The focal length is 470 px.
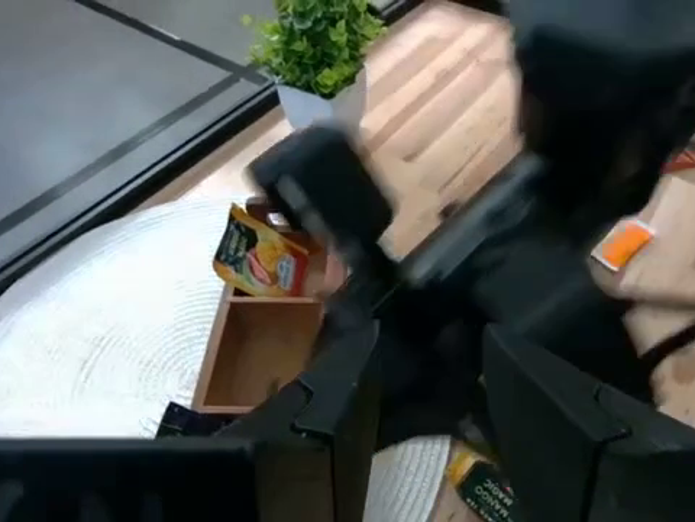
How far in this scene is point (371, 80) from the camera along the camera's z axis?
593 millimetres

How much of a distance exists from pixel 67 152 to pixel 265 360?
2.37 meters

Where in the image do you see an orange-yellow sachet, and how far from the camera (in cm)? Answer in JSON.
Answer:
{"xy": [265, 261], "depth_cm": 36.5}

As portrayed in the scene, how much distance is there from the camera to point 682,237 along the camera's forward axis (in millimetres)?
396

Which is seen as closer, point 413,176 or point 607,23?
point 607,23

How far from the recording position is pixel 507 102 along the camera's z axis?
0.55m

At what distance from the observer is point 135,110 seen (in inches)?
97.25

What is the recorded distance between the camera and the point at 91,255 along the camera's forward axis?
439mm

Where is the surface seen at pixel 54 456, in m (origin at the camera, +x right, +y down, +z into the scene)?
(-0.021, 0.014, 0.036)

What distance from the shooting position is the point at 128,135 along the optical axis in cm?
234.1

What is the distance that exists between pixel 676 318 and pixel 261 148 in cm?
42.8

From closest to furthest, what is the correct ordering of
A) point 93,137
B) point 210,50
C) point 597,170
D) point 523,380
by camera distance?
point 523,380 < point 597,170 < point 93,137 < point 210,50

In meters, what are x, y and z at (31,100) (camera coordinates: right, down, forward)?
(-1.624, -0.827, 2.595)

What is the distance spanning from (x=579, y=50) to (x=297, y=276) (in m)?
0.28

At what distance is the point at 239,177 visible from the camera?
494 millimetres

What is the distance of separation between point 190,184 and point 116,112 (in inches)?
91.04

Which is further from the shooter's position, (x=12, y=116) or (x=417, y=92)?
(x=12, y=116)

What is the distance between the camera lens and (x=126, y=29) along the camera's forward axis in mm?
3020
